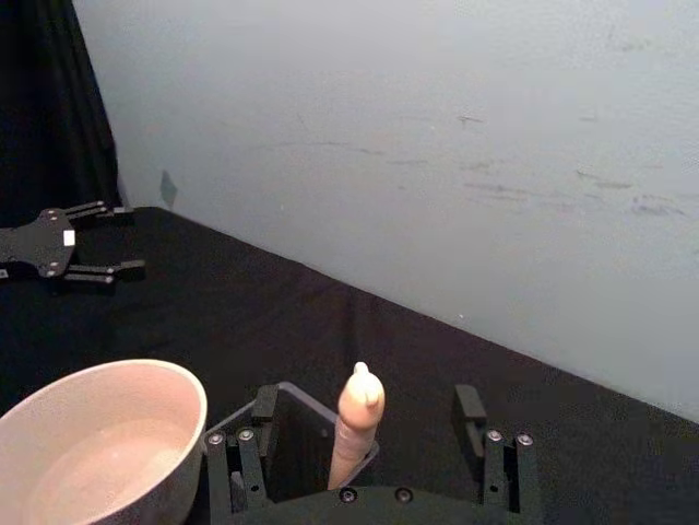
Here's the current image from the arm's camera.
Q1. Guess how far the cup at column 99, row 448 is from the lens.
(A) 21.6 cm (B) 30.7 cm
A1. B

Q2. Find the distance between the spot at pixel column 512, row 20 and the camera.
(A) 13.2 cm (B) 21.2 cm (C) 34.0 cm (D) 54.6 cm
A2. C

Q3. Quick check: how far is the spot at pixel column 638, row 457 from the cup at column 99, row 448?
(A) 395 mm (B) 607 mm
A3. A

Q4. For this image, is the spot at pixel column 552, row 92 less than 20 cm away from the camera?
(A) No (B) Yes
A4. A

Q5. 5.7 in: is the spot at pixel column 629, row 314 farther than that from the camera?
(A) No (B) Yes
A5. B

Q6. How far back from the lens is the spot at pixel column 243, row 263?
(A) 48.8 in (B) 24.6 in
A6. B

